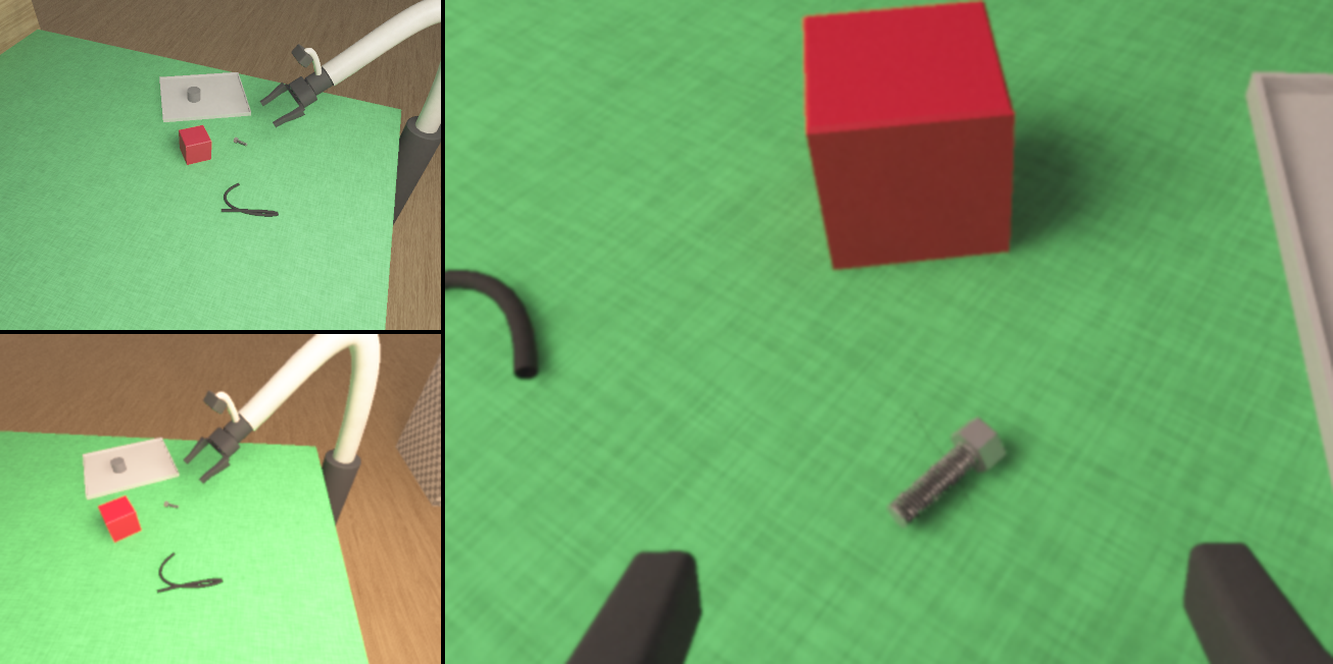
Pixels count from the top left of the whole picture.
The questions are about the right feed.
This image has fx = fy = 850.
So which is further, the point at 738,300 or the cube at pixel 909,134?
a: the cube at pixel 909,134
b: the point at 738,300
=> b
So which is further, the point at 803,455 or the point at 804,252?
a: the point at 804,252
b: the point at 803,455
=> a
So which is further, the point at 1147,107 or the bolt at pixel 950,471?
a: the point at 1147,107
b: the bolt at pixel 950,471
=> a
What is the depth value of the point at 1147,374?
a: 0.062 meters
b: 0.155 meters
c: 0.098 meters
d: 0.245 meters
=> d
